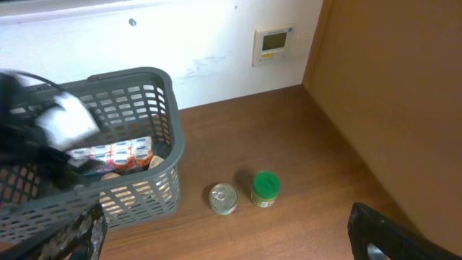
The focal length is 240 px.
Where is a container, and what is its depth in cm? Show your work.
Location: (267, 181)
Opposite edges: (262, 206), (269, 171)
Span in the image = sqrt((269 - 262)^2 + (206 - 171)^2) = 36 px
Actual span ≈ 9.3 cm
Depth = focal length * actual span / span in the image = 240 * 9.3 / 36 = 62.0 cm
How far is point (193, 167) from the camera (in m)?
0.699
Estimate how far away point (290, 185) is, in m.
0.664
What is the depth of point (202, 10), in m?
0.618
